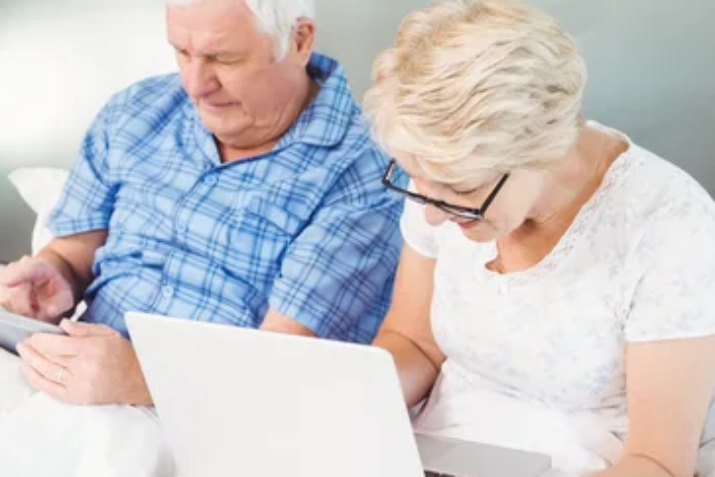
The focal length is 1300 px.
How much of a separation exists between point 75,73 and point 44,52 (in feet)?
0.33

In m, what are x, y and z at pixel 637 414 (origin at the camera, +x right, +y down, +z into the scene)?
(0.27, 0.17, 1.29)

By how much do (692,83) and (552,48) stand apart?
85cm

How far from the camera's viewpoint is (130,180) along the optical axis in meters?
1.83

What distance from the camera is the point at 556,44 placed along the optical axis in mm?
1222

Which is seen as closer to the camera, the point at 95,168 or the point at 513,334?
the point at 513,334

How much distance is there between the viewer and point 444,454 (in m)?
1.32

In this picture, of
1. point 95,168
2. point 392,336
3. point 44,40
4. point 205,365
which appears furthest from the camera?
point 44,40

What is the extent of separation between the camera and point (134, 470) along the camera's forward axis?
56.8 inches

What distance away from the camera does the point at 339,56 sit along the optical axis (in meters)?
2.35

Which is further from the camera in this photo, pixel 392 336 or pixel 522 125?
pixel 392 336

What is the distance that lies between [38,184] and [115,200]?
0.37 metres

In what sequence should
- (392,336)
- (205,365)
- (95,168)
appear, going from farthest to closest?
1. (95,168)
2. (392,336)
3. (205,365)

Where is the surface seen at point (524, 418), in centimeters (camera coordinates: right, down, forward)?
(18, 20, 142)

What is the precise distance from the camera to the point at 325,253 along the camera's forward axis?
5.43 ft

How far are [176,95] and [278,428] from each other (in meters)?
0.81

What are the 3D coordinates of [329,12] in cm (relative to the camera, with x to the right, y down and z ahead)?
(-5, -40, 233)

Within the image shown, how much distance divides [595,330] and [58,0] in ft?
5.80

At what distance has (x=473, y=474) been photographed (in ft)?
4.13

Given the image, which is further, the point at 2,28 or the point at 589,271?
the point at 2,28

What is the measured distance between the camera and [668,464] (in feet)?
4.21

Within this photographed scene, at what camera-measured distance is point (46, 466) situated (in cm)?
142

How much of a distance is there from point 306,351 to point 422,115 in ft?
0.85
